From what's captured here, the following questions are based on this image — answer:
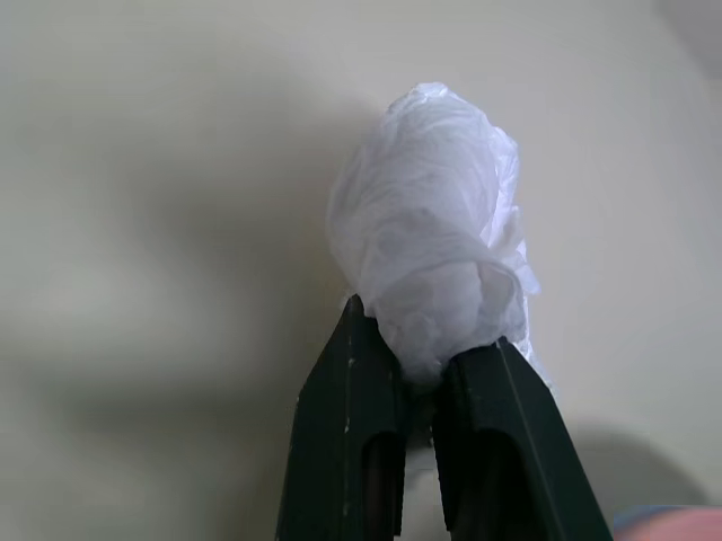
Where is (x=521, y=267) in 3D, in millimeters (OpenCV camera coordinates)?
(44, -1, 118)

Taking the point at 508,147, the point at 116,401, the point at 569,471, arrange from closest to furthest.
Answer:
the point at 569,471, the point at 116,401, the point at 508,147

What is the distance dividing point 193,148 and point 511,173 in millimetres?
84

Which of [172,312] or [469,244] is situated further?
[172,312]

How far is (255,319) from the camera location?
109mm

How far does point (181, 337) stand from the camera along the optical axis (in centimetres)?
10.2

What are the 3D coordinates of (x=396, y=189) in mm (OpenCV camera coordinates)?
(8, -15, 83)

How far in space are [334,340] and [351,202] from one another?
3.5 centimetres

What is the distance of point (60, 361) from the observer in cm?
9.0

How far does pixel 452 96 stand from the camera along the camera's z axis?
113 mm

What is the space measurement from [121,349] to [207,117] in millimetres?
67

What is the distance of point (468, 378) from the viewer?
0.205ft

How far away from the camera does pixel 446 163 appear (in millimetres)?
89

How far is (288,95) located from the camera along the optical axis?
5.55 inches

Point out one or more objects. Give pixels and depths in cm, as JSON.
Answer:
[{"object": "crumpled white wad", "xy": [434, 247], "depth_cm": 6.9}]

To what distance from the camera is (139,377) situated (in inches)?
3.74

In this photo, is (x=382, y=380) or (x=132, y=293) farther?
(x=132, y=293)
